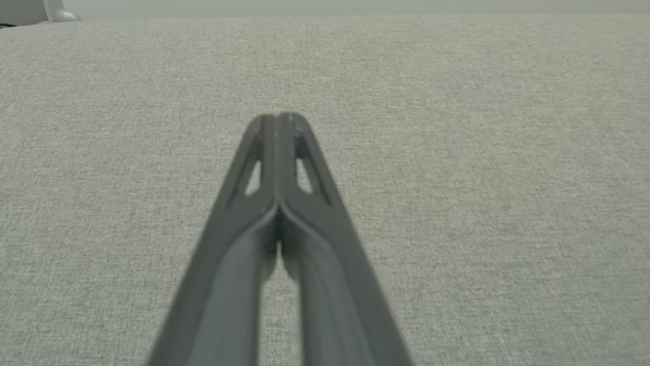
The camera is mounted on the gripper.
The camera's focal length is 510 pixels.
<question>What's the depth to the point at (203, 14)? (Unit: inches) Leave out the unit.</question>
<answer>26.8</answer>
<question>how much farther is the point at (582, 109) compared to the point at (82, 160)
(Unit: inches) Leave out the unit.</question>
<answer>2.3</answer>
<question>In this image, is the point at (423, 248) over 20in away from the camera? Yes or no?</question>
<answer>No.</answer>
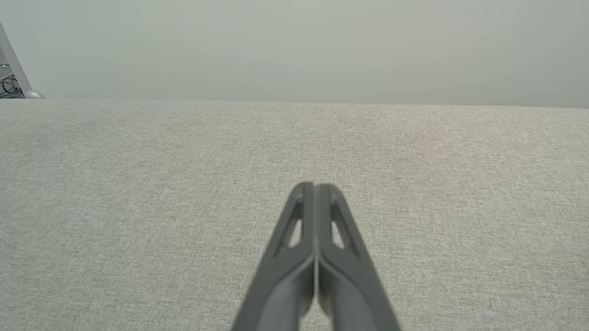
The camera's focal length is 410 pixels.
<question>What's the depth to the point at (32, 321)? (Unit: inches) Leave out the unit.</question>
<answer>10.4</answer>
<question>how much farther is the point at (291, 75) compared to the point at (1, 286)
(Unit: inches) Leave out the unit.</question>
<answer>16.7</answer>
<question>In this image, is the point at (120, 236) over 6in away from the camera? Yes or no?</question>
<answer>Yes.</answer>
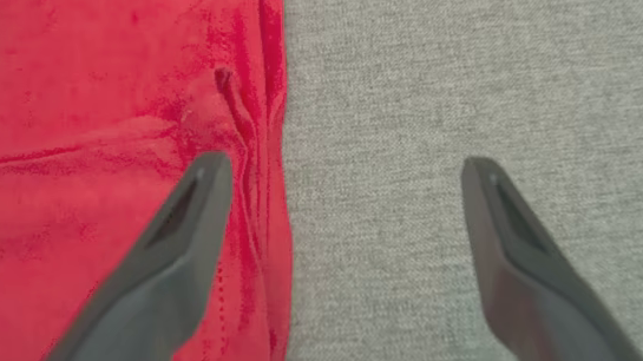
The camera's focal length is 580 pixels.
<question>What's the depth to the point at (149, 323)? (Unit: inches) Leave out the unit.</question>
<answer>3.0</answer>
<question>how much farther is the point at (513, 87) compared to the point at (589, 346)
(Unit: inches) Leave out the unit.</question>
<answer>3.8</answer>
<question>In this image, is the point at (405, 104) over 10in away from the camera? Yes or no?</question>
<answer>No.</answer>
